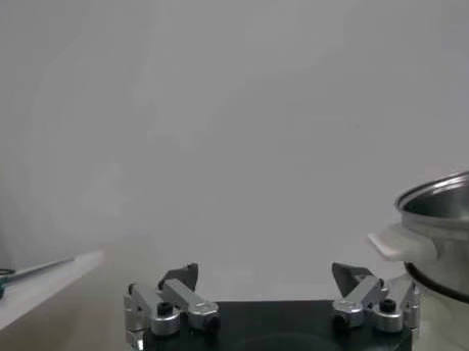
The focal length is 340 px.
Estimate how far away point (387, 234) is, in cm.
34.7
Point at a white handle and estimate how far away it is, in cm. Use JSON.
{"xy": [401, 245], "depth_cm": 31.1}
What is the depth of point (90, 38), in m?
0.65
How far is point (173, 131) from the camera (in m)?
0.65
